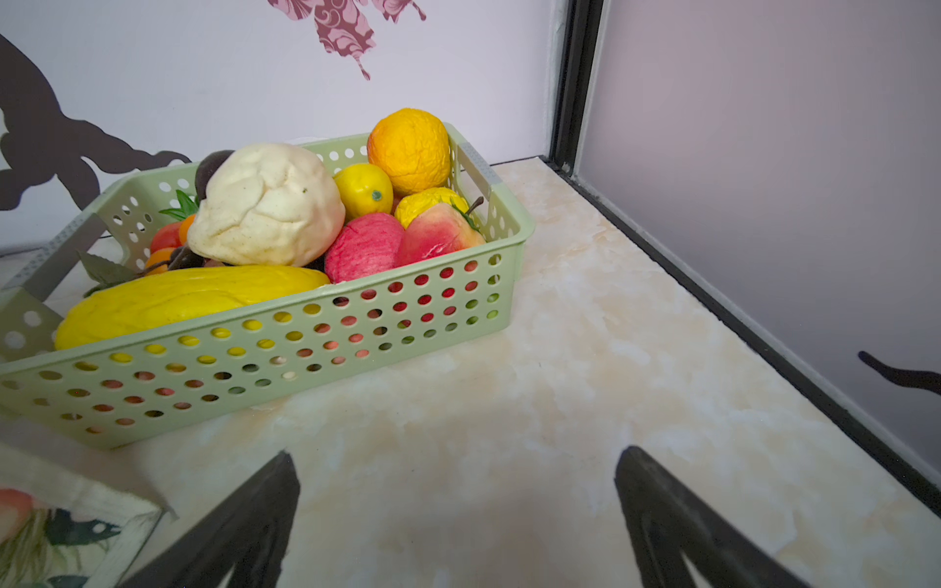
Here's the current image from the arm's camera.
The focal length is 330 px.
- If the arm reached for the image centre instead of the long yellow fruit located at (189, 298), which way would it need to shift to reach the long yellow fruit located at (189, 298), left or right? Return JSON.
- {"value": "left"}
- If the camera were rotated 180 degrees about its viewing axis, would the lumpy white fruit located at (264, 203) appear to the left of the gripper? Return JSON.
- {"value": "no"}
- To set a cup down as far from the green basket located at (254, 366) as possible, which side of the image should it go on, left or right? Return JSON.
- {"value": "right"}
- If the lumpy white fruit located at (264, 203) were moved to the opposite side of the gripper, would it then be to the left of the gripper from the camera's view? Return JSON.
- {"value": "no"}
